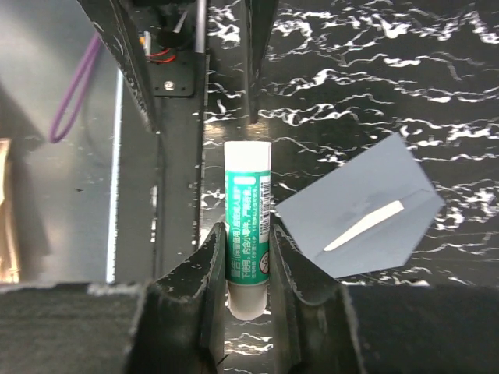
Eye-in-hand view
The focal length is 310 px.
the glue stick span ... 3 inches
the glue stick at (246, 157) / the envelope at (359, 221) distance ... 15 inches
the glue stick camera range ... 5 inches
